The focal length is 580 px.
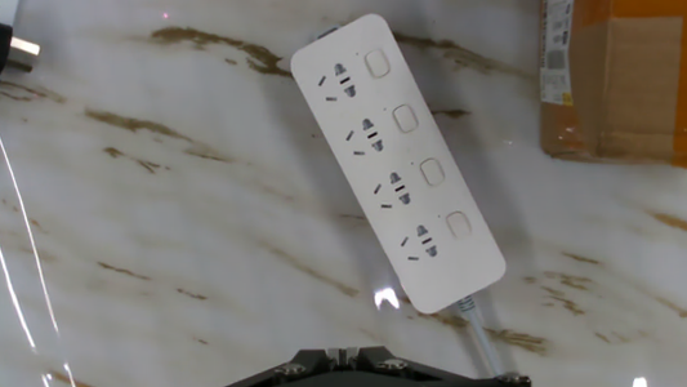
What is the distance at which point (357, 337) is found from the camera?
44.8 centimetres

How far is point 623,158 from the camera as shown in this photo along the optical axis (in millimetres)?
294

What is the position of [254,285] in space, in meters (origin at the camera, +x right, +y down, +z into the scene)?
(-0.068, 0.071, 0.445)

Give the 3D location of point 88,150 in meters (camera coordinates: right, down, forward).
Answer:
(-0.189, -0.032, 0.436)

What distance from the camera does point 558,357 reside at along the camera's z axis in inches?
17.72

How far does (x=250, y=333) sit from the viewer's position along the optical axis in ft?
1.471

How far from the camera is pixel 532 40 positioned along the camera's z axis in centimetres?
43.2

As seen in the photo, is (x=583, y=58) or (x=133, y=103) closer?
(x=583, y=58)

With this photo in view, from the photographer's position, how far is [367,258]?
444 millimetres

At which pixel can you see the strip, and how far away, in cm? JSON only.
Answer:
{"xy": [398, 161], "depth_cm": 40.8}

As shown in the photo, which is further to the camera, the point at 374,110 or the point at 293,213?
the point at 293,213

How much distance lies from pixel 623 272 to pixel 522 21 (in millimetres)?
205

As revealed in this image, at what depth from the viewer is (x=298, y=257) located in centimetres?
44.4

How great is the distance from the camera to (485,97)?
0.435m

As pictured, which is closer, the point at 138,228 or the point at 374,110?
the point at 374,110

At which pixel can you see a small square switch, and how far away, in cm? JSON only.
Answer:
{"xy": [405, 120], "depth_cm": 40.3}

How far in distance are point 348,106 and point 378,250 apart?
0.373ft

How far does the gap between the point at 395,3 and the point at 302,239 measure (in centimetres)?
18.7

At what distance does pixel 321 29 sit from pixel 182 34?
0.101m
